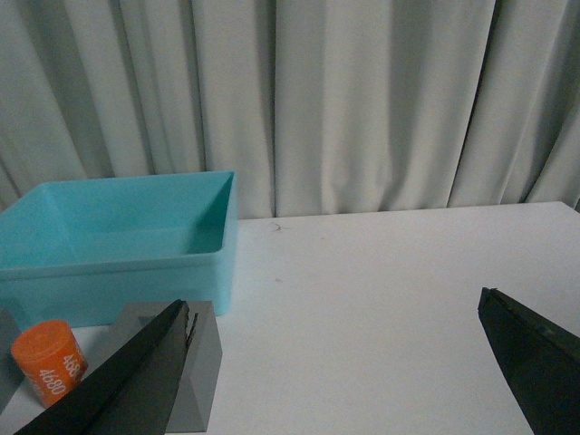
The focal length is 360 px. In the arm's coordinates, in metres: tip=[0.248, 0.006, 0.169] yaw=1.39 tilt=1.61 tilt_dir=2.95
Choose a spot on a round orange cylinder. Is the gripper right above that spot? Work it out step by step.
Round orange cylinder: at (47, 352)
Spot straight below the gripper: below the picture
Offset right in the picture: about -0.232 m
Offset up in the picture: about 0.151 m
Picture right, in the arm's axes = (cos(yaw), sin(yaw)) = (cos(1.39), sin(1.39)) = (0.180, 0.984)
Picture up, in the arm's axes = (-sin(yaw), cos(yaw)) = (-0.984, 0.180)
Move = offset right * picture right + offset up * picture up = -0.232 * (0.180, 0.984) + 0.151 * (-0.984, 0.180) = (-0.190, -0.201) m
Goal = tip + move = (0.248, 0.006) + (-0.190, -0.201) = (0.058, -0.195) m
Length of the move = sqrt((-0.190)^2 + (-0.201)^2) = 0.277 m
Lined up (within 0.02 m)? 0.277 >= 0.02, so no
